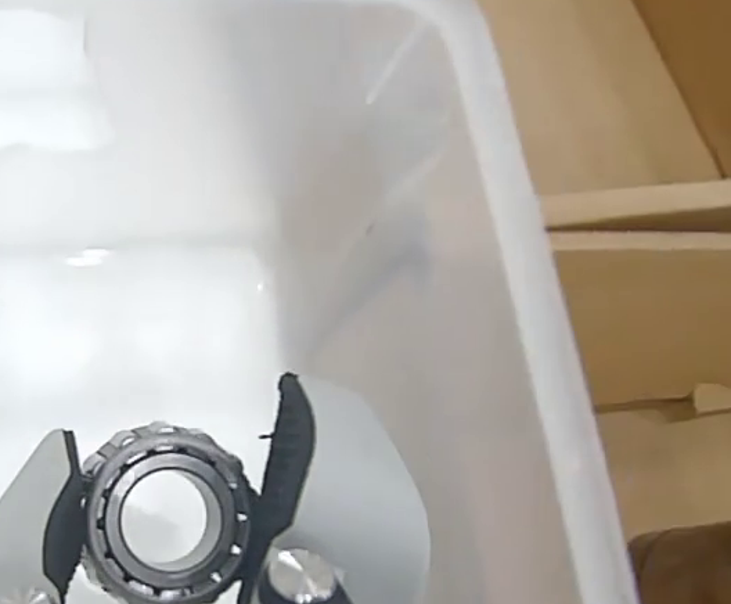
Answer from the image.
Q1. Looking at this photo, what's the depth of the spot at (x=359, y=234) in inches? A rough figure will do. Digits only.
A1. 7

Q2. Let me know the depth of the spot at (x=506, y=276). Measure in inches. A rough figure will do. Digits only.
A2. 6

Q3. From where the camera sits, does the spot at (x=474, y=448) lie nearer than the spot at (x=352, y=419)? Answer yes or no.
A3. No

Q4. Can you see whether the spot at (x=238, y=212) or the spot at (x=533, y=312) is farther from the camera?
A4. spot at (x=238, y=212)

Q5. Guess how far the spot at (x=471, y=29) is from the lens. Measure in inches. A rough figure will do. Digits only.
A5. 6

